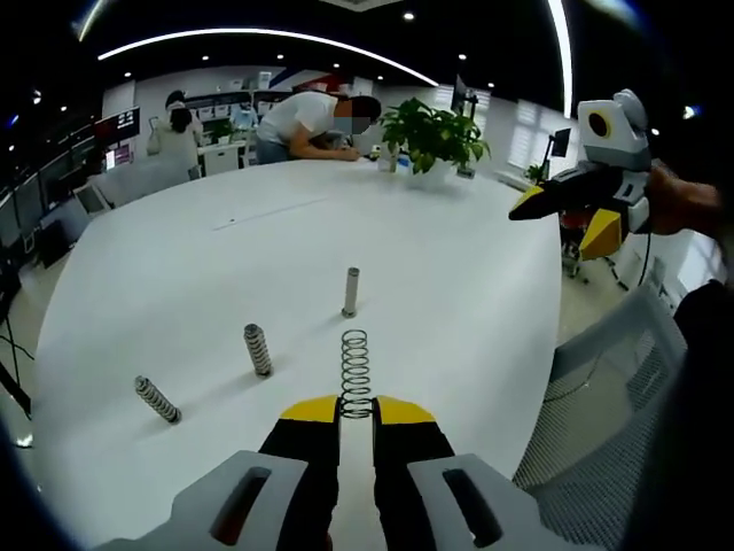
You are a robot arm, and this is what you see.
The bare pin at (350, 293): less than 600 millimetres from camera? Yes.
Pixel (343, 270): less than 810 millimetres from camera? Yes.
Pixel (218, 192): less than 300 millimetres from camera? No.
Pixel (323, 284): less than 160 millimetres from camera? No.
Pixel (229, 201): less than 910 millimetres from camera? Yes.
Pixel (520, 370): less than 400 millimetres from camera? Yes.
